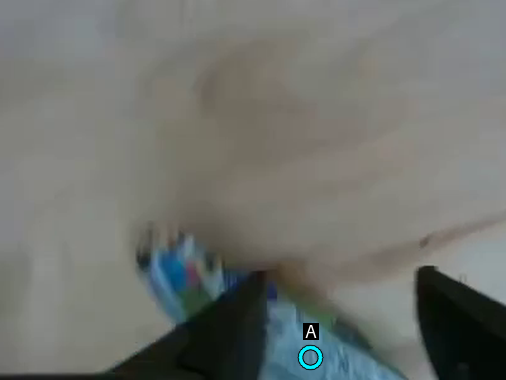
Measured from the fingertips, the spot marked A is 0.059 m away.
